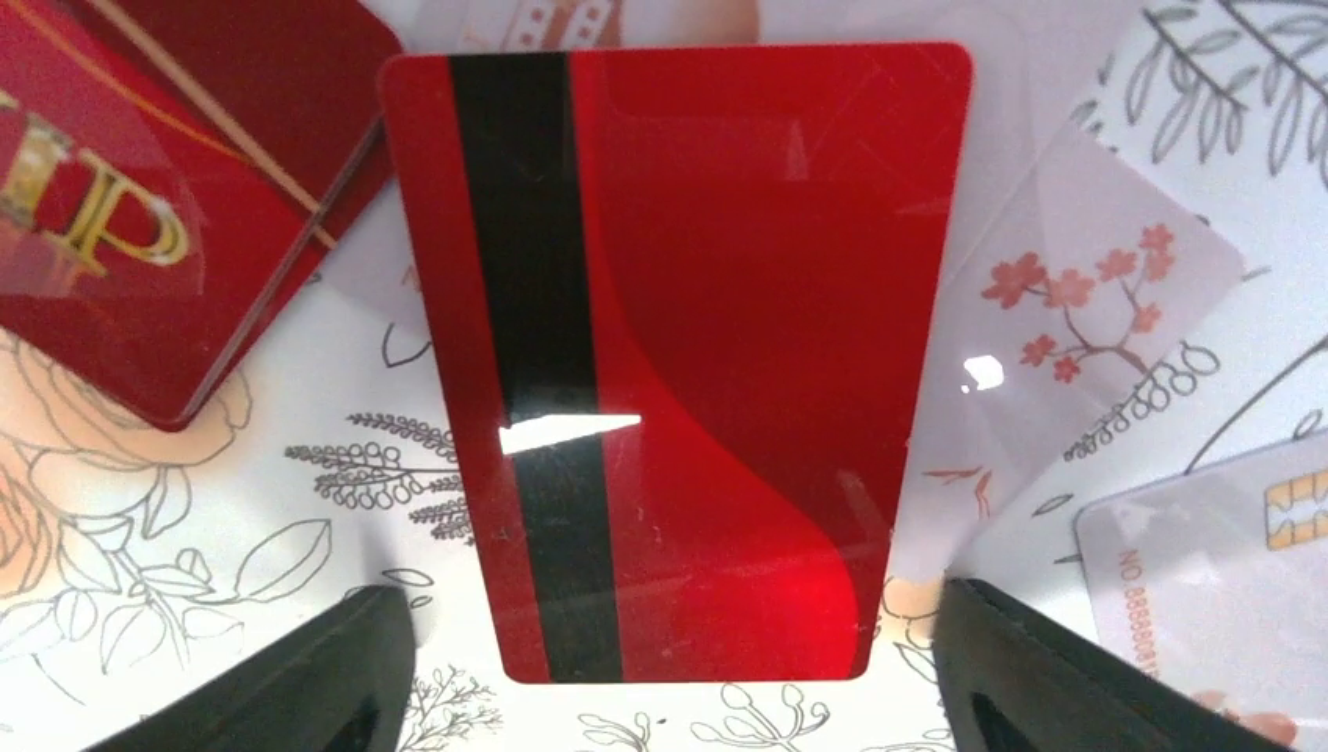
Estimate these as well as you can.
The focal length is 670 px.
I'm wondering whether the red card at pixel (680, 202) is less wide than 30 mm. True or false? false
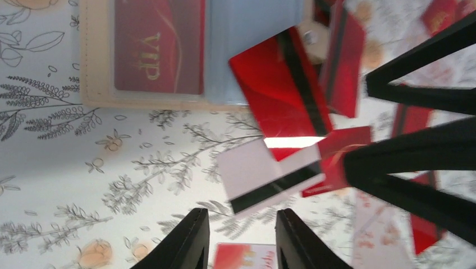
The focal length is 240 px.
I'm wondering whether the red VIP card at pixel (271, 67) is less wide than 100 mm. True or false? true
